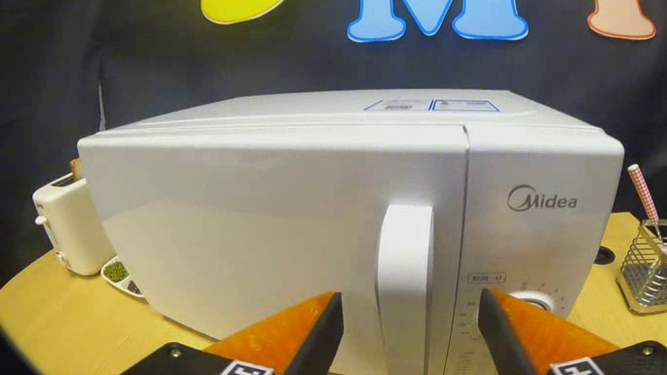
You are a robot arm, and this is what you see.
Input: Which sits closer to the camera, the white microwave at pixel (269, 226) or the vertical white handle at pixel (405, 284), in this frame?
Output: vertical white handle
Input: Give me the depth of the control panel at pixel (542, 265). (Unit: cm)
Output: 12.1
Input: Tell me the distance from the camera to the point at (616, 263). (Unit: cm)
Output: 29.8
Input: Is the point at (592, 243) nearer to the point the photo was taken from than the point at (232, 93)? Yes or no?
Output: yes
